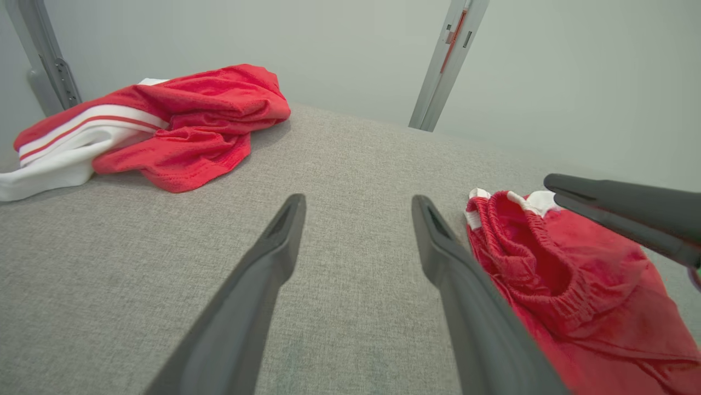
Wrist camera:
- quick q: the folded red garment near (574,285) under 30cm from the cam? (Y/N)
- Y
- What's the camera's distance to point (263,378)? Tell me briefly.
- Roughly 14.3cm from the viewpoint.
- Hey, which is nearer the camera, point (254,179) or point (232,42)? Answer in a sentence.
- Point (254,179) is closer.
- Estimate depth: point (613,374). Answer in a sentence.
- It's about 15.9cm away.
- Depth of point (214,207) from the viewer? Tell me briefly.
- Roughly 21.9cm from the viewpoint.
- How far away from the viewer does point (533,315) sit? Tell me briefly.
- Maybe 17.4cm.
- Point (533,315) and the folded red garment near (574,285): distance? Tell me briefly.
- Just about 3.5cm.
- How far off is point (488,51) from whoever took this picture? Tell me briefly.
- Roughly 62.2cm.
